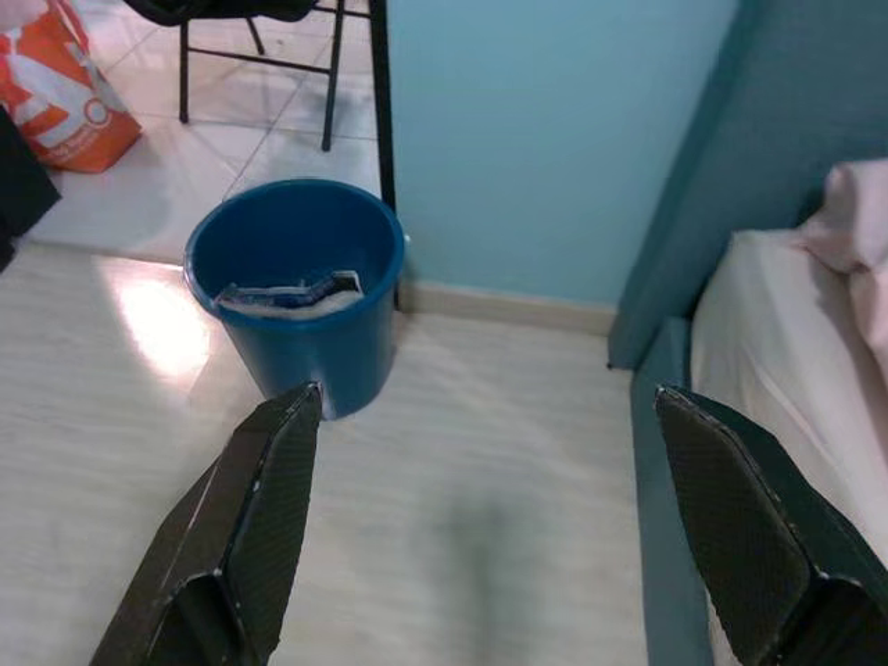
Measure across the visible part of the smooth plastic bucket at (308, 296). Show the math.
True size ≈ 25.5 cm
Edge pixels: (189, 284), (393, 306)
Size in pixels = √((393 − 189)² + (306 − 284)²) = 205 px
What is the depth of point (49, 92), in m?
1.097
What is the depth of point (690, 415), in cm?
9.8
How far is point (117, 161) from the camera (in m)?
1.274
